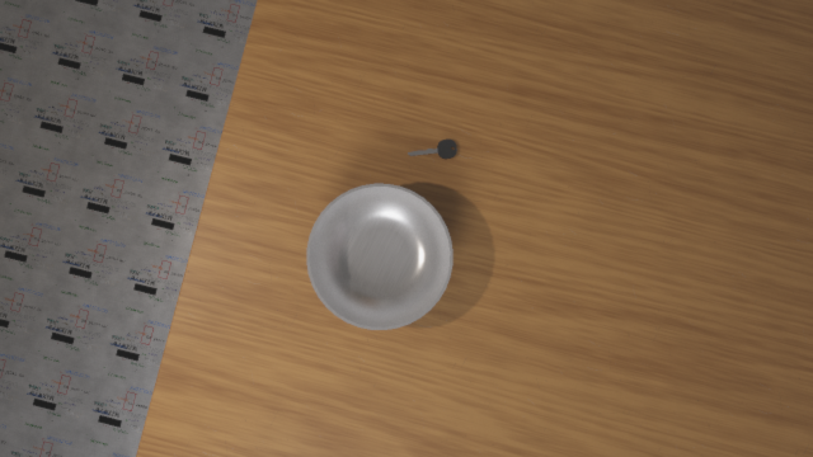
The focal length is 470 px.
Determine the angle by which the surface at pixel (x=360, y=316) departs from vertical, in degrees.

32 degrees.

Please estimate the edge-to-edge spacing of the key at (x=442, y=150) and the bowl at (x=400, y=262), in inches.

2 inches.

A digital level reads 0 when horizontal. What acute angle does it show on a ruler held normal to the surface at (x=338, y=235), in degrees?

51 degrees.

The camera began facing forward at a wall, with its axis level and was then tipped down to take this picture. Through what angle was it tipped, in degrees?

88 degrees.

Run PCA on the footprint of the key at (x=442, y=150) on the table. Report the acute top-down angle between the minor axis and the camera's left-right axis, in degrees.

84 degrees.

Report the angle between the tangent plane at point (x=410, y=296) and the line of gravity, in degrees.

48 degrees.

